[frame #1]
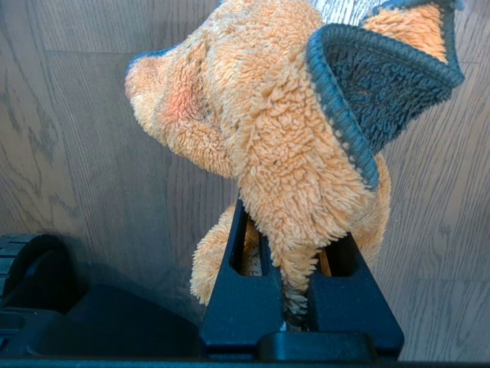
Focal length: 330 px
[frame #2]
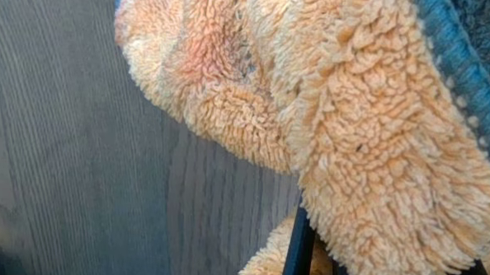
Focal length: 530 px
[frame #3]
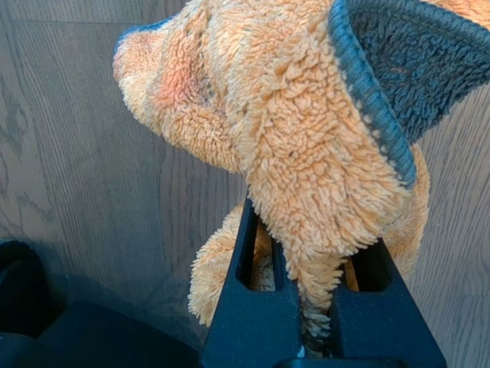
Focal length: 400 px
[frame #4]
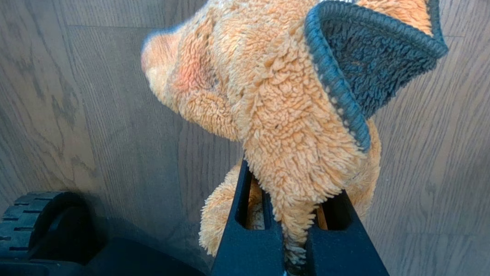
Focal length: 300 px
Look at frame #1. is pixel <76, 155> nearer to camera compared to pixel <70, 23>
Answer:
no
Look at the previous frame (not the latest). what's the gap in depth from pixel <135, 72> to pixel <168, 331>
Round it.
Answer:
40 centimetres
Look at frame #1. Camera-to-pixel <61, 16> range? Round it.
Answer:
37 centimetres
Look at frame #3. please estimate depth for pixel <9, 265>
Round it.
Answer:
46 centimetres
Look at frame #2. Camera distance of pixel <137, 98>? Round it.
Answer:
43 centimetres
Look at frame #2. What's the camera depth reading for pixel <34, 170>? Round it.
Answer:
47 centimetres
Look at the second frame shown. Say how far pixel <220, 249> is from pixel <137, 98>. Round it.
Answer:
14 centimetres
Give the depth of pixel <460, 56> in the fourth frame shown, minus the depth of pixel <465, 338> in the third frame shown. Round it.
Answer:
-13 centimetres
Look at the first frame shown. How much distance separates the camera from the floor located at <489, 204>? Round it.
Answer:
41 centimetres
